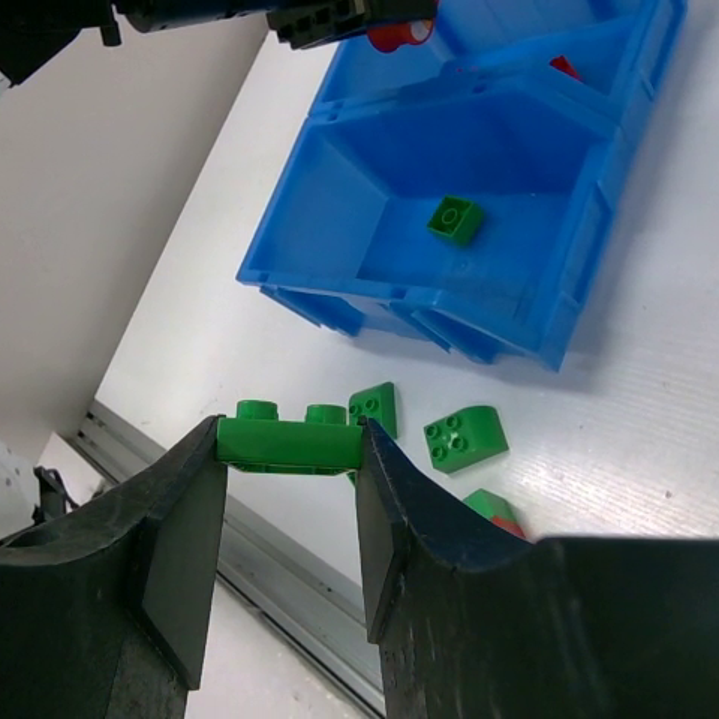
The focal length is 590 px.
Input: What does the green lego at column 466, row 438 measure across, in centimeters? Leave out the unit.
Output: 3.5
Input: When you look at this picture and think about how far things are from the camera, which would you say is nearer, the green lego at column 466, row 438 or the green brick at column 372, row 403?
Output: green lego
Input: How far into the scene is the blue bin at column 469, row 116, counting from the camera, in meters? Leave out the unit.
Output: 0.383
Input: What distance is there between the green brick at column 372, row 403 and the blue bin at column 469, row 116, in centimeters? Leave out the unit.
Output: 21.5
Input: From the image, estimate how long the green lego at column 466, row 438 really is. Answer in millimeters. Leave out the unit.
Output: 50
